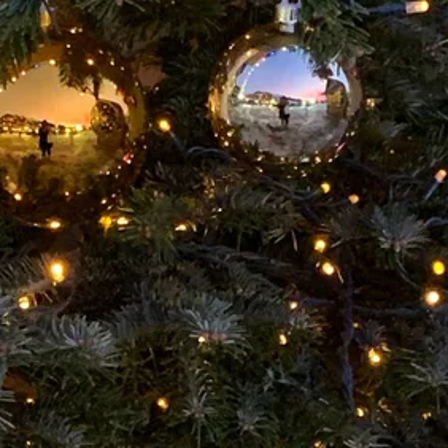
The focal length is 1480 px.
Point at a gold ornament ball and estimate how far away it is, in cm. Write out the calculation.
Position in the image: (283, 97)
Edges: (216, 73), (350, 119)
Span in the image = √((350 - 216)² + (119 - 73)²) = 142 px
Actual span ≈ 7.5 cm
Distance from the camera = focal length · actual span / span in the image = 1480 · 7.5 / 142 = 78.2 cm
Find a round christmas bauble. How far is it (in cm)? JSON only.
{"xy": [50, 132], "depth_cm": 78.5}
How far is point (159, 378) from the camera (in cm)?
86.3
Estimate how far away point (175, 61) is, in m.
0.936
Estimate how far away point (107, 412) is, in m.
0.808
